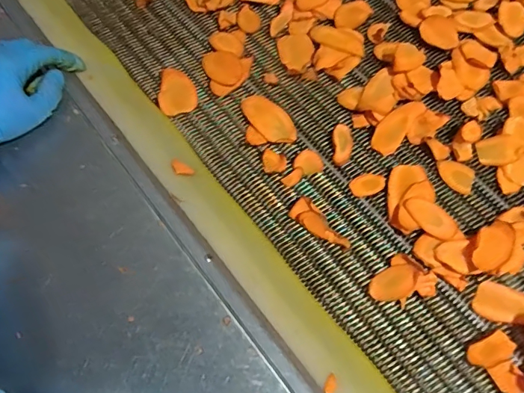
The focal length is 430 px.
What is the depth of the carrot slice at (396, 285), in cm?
42.4
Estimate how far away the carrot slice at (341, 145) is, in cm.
48.7
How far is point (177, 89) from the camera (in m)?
0.52
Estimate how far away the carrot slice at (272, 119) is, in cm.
49.9
